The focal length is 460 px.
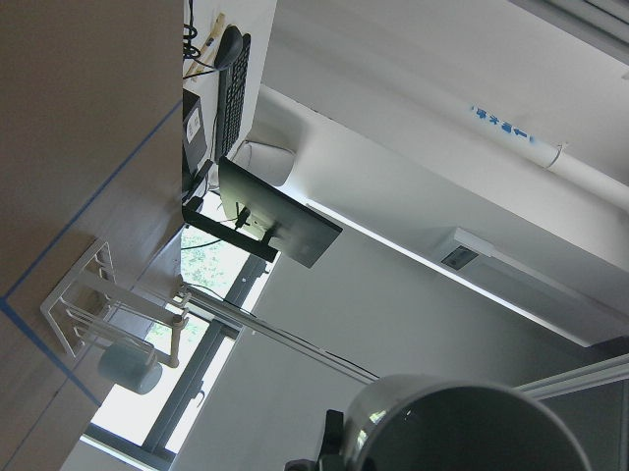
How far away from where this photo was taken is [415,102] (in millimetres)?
2477

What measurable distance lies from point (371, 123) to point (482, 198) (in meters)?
0.690

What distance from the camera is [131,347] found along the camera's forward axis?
0.722 meters

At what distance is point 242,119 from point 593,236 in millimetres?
1949

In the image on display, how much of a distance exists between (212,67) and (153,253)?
0.461 m

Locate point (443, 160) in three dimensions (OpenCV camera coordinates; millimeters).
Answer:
(670, -406, 2381)

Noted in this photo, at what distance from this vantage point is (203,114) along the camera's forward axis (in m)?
1.193

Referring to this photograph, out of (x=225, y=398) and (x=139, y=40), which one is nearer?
(x=139, y=40)

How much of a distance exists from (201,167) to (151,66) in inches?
28.58

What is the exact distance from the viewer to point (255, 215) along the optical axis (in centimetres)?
120.5

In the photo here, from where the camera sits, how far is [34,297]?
59.6 centimetres

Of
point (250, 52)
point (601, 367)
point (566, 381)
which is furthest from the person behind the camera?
point (250, 52)

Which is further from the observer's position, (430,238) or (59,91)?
(430,238)

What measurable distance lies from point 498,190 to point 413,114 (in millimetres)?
604

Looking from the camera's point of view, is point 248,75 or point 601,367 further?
point 248,75

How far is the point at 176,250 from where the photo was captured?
1.174 metres

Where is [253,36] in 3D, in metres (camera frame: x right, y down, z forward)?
(-0.171, -0.558, 1.264)

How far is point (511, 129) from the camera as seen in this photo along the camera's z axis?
7.916ft

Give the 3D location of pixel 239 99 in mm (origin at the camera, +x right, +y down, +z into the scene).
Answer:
(-225, -413, 1359)

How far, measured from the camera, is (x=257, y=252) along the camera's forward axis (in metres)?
1.233

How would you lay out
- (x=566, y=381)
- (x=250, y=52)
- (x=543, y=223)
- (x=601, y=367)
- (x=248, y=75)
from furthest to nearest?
(x=543, y=223), (x=248, y=75), (x=250, y=52), (x=566, y=381), (x=601, y=367)

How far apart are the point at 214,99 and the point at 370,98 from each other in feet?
4.532

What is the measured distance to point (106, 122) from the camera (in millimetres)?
559
